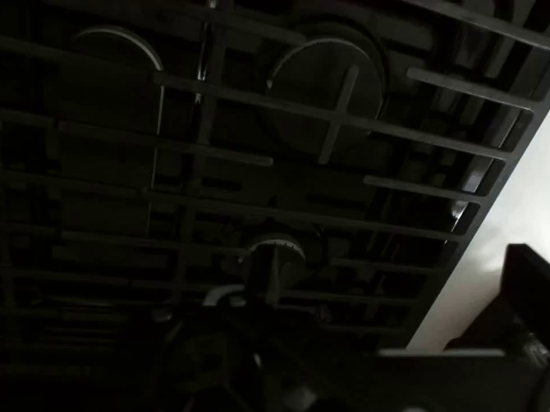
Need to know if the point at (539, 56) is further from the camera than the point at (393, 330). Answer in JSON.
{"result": false}
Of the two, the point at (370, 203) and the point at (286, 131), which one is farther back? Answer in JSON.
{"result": "point at (370, 203)"}
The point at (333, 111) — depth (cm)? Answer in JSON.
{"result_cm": 36.5}
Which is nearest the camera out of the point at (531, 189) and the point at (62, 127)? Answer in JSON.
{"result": "point at (62, 127)"}
